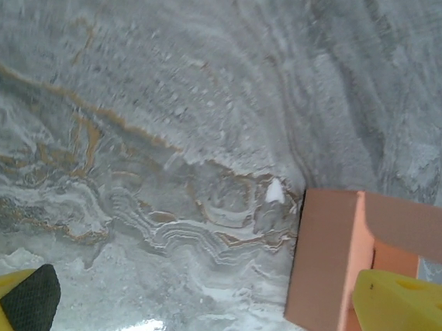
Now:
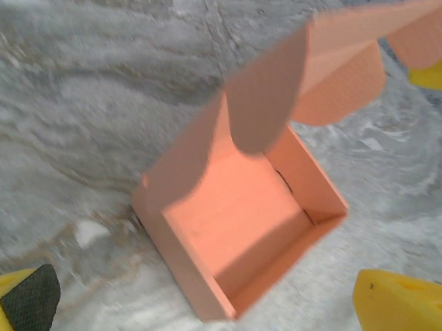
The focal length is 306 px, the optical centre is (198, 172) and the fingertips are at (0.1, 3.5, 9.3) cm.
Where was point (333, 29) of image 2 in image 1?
out of view
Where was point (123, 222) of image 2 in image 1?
[293, 202]
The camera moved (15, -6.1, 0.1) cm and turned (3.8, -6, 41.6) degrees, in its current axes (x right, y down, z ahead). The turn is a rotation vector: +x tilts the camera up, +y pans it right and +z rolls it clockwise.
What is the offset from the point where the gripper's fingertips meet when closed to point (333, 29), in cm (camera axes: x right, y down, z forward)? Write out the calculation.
Match in image 1: out of view, so can't triangulate
Estimated depth: about 9.4 cm
Right of the camera = (x - centre x) * depth / focal length = (333 - 198) * 9.4 / 306 = 4.1 cm
Down from the camera = (y - centre y) * depth / focal length = (29 - 172) * 9.4 / 306 = -4.4 cm
Offset = (right, down, depth) - fingertips = (4.1, -4.4, 9.4) - (0.1, 3.5, 9.3) = (4.0, -7.9, 0.1) cm
Would closing now pinch that exact spot? no
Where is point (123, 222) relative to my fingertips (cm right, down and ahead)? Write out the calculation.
Match in image 1: (293, 202)
Lens distortion: small
Corrected for the turn = (293, 202) rotated by (-3.8, 6, -41.6) degrees = (330, 137)
Disparity in x = 330 - 123 = 207 px
Pixels from centre = 330 - 198 = 132 px
Depth = (focal length * move right - pixels from centre * move ahead) / disparity = (306 * 15 - 132 * 0.1) / 207 = (4590 - 13.2) / 207 = 4576.8 / 207 = 22.1 cm
Right of the camera = (x - centre x) * depth / focal length = (123 - 198) * 22.1 / 306 = -5.4 cm
Down from the camera = (y - centre y) * depth / focal length = (222 - 172) * 22.1 / 306 = 3.6 cm
Offset = (right, down, depth) - fingertips = (-5.4, 3.6, 22.1) - (0.1, 3.5, 9.3) = (-5.5, 0.1, 12.8) cm
Would closing now pinch that exact spot? no
